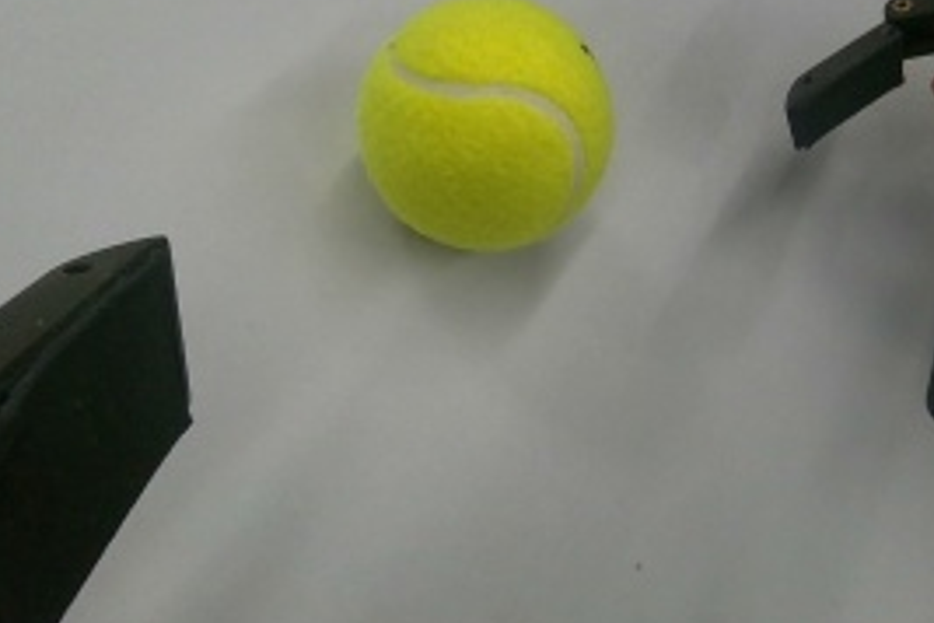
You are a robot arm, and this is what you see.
Camera distance of the tennis ball?

Depth: 170 mm.

How about the tennis ball, does it exceed 30 mm across? Answer yes or no.

yes

